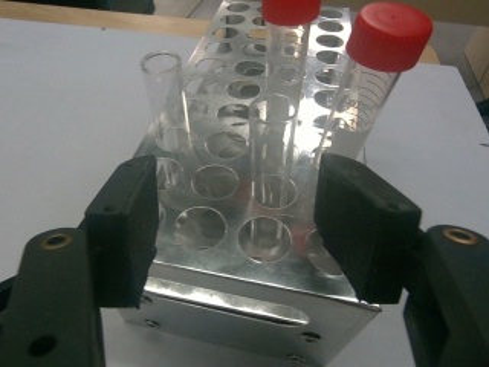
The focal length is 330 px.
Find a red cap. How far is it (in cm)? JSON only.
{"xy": [393, 26], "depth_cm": 9.0}
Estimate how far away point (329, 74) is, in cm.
19.3
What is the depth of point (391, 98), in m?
0.31
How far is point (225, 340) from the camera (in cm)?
15.5
